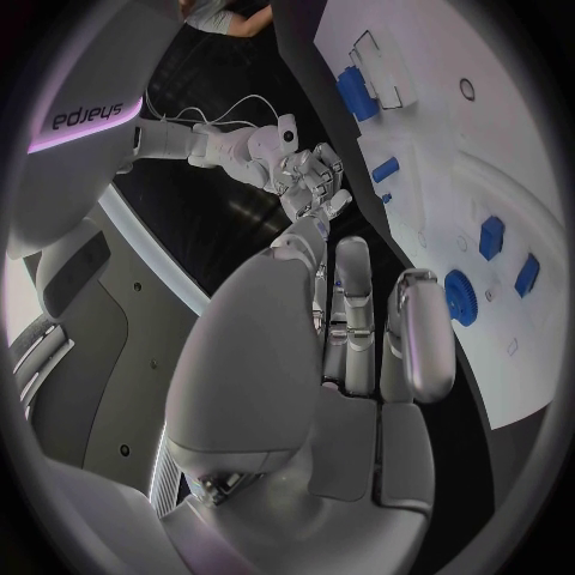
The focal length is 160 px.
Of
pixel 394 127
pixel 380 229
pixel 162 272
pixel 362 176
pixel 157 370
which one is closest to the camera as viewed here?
pixel 394 127

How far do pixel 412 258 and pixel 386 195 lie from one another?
0.131 metres

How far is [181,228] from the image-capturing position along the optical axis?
4.102ft

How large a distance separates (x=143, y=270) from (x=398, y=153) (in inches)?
75.49

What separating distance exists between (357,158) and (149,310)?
179.4cm

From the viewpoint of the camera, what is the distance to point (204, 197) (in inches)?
43.65

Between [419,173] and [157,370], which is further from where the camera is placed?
[157,370]

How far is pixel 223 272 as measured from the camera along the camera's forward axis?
5.069ft

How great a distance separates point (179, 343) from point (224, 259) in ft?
2.686

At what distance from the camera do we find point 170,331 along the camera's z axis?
4.346 ft

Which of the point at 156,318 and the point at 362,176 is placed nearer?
the point at 362,176

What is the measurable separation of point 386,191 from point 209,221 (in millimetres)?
1345

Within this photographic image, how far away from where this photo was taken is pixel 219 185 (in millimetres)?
1067

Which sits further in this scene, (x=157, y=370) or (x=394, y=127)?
(x=157, y=370)

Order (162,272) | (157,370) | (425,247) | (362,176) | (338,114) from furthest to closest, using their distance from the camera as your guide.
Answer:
(162,272)
(157,370)
(362,176)
(338,114)
(425,247)

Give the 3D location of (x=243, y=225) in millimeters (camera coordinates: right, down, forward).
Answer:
(-376, -420, 1272)

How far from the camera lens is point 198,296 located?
63.23 inches

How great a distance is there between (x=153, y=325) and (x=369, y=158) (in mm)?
1790

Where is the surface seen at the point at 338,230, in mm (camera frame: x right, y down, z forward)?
(396, -379, 1241)

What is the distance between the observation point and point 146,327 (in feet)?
3.780

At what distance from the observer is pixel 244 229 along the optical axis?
129.2cm

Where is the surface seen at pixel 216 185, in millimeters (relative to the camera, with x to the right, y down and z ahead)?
(-554, -633, 1064)

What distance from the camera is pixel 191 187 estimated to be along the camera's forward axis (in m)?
1.051
